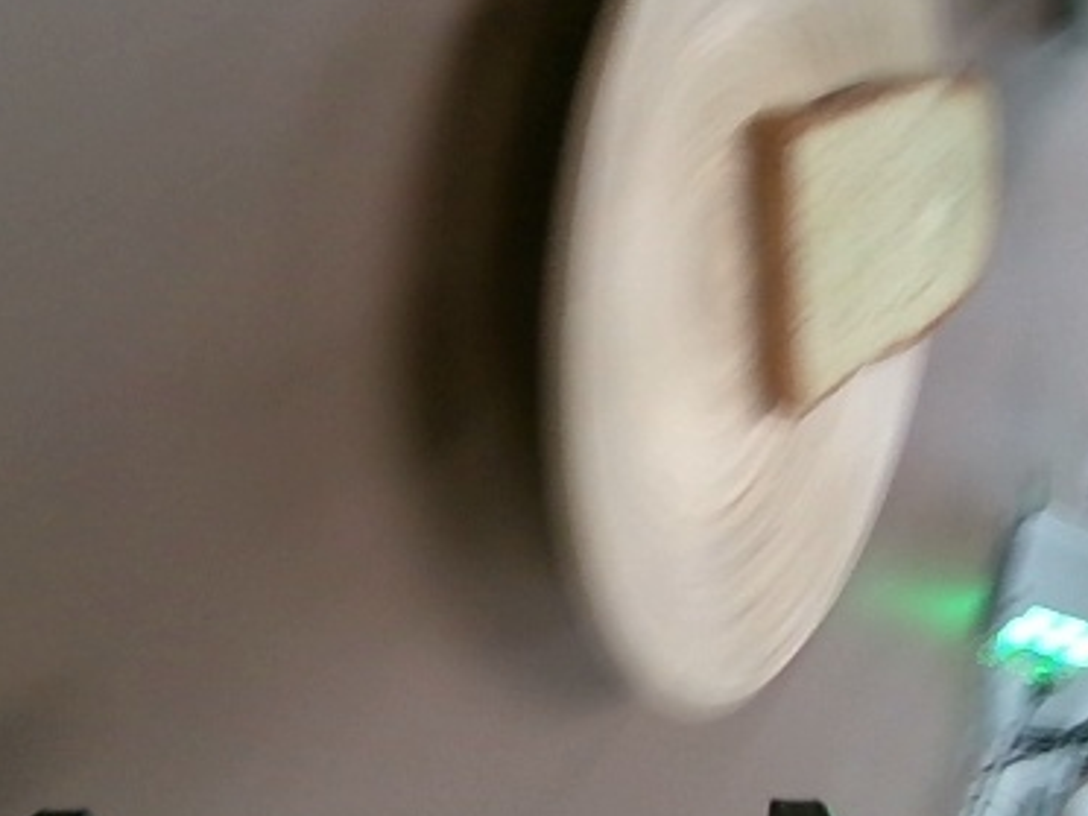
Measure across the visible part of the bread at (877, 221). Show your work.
Actual span ≈ 11.0 cm
Edge pixels: (872, 83), (883, 354)
Span in the image = √((883 − 872)² + (354 − 83)²) = 271 px
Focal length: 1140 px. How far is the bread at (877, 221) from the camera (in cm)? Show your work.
Distance = focal length × actual span ÷ span in the image = 1140 × 11.0 ÷ 271 = 46.3 cm
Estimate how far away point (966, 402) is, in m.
0.786
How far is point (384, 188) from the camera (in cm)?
27.4
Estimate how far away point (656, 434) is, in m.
0.368
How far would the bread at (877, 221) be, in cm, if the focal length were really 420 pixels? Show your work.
Distance = focal length × actual span ÷ span in the image = 420 × 11.0 ÷ 271 = 17.0 cm
